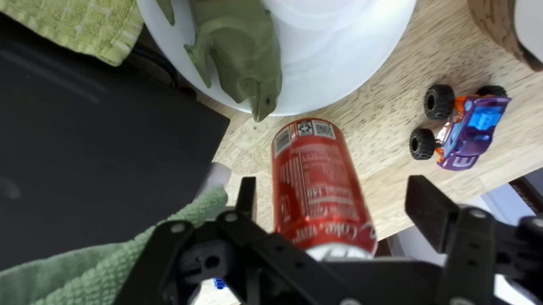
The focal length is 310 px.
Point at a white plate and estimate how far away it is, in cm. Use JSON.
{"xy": [339, 80], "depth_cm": 23.0}
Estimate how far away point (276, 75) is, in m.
0.210
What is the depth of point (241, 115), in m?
0.270
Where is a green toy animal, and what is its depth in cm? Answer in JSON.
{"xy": [246, 55], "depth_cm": 18.8}
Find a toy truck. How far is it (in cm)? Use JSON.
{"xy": [471, 127], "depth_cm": 22.7}
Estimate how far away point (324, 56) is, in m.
0.218
